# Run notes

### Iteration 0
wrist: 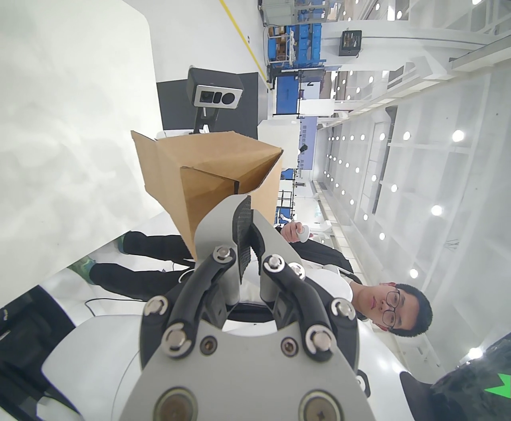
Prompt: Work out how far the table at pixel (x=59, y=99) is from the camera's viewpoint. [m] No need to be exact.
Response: 0.3 metres

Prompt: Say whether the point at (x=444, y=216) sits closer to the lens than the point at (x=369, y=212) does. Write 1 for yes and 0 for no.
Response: 1


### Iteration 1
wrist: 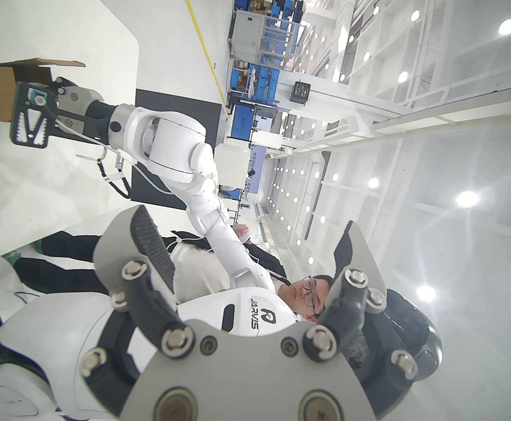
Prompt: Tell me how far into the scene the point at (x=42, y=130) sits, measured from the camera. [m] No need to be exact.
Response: 0.2 metres

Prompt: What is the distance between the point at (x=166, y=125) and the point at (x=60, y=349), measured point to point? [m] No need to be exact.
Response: 0.4 metres

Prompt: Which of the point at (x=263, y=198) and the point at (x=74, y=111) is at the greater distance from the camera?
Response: The point at (x=263, y=198)

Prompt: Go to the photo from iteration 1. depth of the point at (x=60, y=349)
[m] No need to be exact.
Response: 0.3 metres

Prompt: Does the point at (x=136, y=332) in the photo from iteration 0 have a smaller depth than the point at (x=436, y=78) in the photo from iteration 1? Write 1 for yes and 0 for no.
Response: 1

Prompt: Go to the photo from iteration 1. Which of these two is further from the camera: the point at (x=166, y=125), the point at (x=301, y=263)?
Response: The point at (x=301, y=263)

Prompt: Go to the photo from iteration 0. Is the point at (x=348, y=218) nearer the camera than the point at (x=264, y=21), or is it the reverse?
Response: The point at (x=264, y=21)

